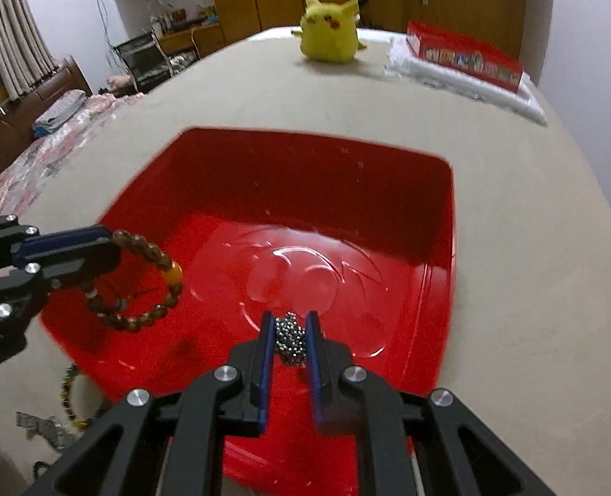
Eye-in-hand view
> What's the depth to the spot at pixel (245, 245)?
24.0 cm
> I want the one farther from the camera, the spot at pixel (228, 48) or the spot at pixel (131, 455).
the spot at pixel (228, 48)
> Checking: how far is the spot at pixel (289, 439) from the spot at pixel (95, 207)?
35.5 cm
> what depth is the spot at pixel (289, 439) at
14.7 cm
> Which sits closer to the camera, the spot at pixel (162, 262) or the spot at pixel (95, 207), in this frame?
the spot at pixel (162, 262)
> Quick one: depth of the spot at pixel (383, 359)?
17.4 cm
